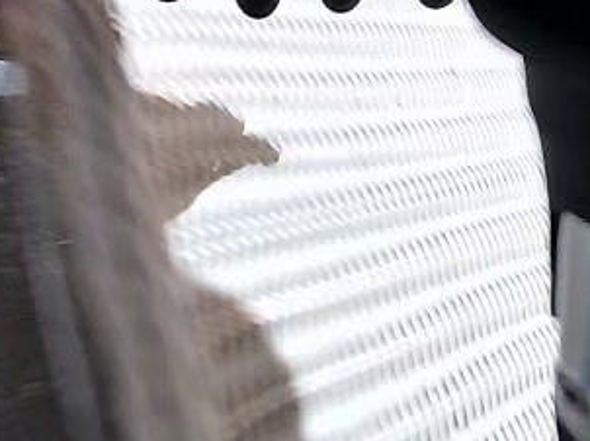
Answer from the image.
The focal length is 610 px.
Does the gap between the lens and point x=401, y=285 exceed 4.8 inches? Yes.
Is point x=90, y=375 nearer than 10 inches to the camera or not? Yes.
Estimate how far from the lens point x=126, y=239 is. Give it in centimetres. Approximately 18.7 centimetres.
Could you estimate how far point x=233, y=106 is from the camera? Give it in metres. Roughly 0.240 metres from the viewpoint.
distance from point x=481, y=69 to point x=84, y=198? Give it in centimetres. Estimated: 23.5 centimetres.
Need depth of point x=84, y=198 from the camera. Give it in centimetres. About 18.6 centimetres from the camera.
